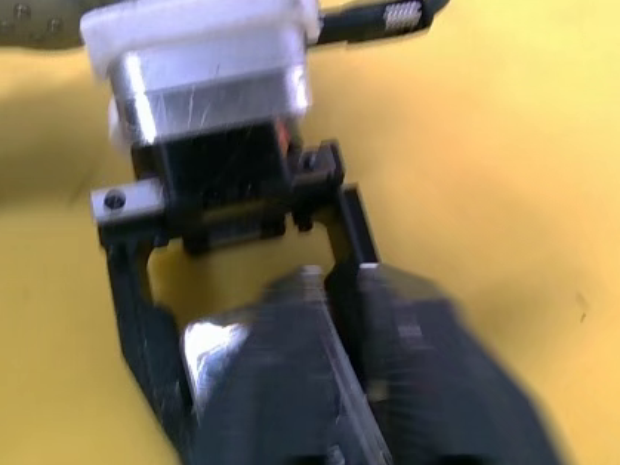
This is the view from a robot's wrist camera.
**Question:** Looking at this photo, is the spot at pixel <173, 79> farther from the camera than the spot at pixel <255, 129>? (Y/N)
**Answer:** N

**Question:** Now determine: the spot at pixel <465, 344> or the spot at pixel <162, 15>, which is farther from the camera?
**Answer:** spot at pixel <162, 15>

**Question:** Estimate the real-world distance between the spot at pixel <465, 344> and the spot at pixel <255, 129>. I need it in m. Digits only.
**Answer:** 0.087

